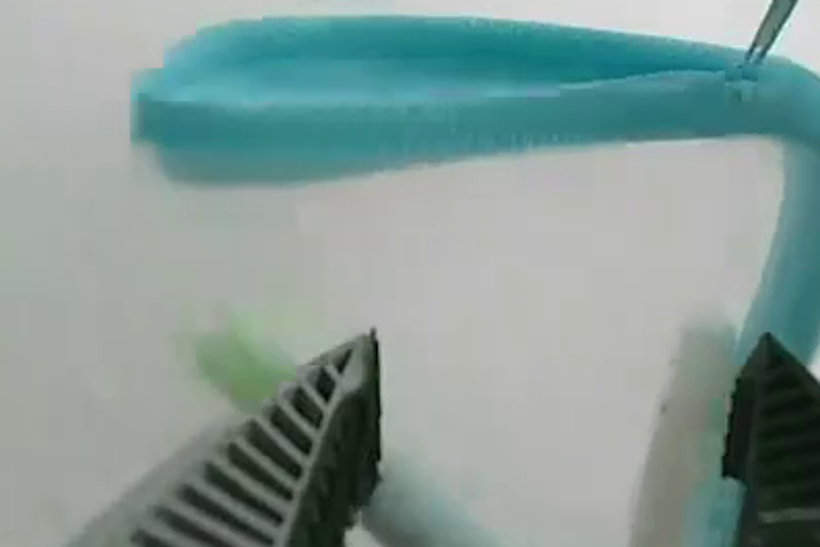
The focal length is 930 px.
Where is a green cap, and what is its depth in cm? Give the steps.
Pixel: (244, 364)
Endpoints: (218, 388), (261, 340)
Span in the image = √((261 - 218)² + (388 - 340)²) = 64 px
Real span ≈ 2.2 cm
Distance from the camera = focal length · real span / span in the image = 930 · 2.2 / 64 = 32.0 cm
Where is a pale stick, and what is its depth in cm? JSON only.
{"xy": [676, 438], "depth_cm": 31.8}
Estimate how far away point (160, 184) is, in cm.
39.3
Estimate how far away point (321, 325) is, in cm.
34.7
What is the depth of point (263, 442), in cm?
10.7
